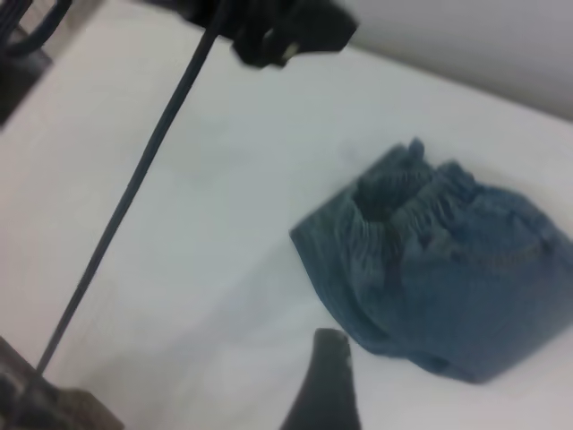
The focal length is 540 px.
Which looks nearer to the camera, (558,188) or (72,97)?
(558,188)

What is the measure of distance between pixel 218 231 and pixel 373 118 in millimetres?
262

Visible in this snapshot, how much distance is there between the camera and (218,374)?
2.194 feet

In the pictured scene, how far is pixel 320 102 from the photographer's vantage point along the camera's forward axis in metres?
0.777

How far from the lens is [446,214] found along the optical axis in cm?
60.7

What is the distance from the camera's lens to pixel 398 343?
58.8 cm

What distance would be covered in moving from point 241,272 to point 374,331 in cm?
19.7

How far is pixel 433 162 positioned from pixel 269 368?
0.328 meters

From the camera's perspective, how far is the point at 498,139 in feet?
2.227

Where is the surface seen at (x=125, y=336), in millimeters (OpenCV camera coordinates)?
(-209, 157, 734)

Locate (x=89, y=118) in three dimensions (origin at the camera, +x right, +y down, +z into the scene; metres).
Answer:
(-0.316, -0.166, 0.900)

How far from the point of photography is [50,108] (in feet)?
3.088

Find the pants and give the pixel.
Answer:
(448,278)

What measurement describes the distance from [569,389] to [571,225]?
0.184 m

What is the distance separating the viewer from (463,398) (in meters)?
0.563

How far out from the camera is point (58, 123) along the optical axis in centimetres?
92.0

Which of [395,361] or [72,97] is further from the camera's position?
[72,97]
